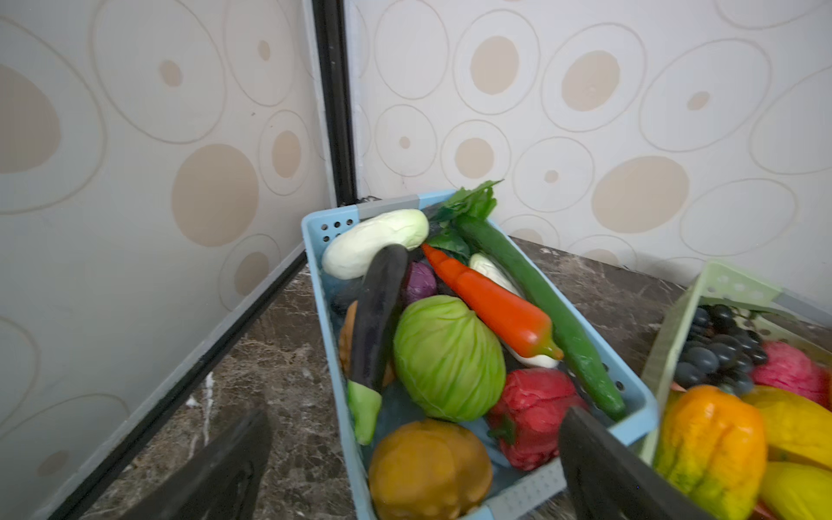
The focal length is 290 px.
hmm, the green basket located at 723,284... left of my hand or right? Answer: right
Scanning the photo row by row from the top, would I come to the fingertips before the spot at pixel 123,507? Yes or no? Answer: yes
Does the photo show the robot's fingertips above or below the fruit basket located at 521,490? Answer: above
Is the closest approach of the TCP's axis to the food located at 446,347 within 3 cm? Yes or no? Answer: no
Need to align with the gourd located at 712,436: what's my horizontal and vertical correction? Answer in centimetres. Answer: 17.7 cm to the right / 7.5 cm down
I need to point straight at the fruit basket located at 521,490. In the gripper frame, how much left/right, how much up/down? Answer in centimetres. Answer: 6.3 cm to the right / 9.6 cm down
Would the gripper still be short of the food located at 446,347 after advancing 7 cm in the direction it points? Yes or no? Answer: yes
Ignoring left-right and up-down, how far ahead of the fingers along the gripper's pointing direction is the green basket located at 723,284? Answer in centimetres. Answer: roughly 21.1 cm
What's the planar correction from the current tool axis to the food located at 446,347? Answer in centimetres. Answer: 2.6 cm to the right / 6.0 cm down
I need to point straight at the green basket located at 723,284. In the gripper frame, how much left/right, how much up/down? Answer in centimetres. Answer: 34.9 cm to the right / 7.9 cm down
